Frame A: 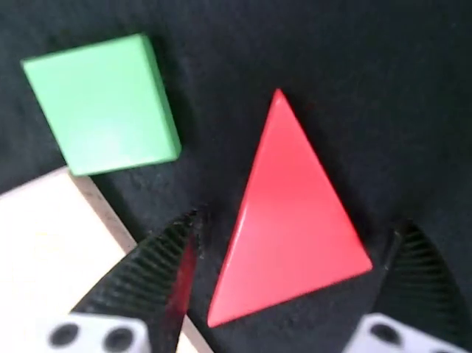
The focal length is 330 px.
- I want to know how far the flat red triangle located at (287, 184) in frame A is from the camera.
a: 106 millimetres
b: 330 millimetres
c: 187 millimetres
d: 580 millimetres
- a
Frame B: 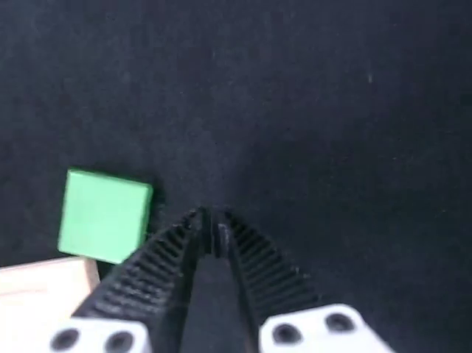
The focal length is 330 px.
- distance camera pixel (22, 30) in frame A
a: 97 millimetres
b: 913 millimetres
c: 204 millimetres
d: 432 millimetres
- a
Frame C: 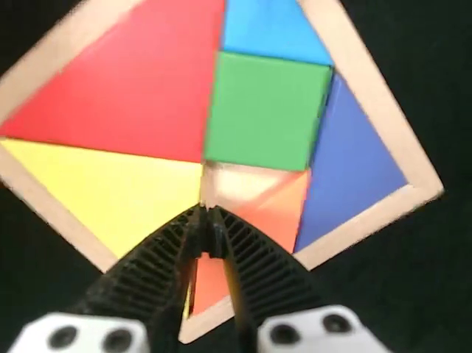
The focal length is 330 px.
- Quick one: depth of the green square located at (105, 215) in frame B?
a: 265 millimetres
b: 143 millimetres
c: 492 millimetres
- b
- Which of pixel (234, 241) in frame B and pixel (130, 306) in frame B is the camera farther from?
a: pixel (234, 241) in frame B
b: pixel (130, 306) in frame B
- a
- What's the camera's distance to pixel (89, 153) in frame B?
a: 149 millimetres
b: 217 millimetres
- a
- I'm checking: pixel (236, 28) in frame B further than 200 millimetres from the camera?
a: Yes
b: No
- b
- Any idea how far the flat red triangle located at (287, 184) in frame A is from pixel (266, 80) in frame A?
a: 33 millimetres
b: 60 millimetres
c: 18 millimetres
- a
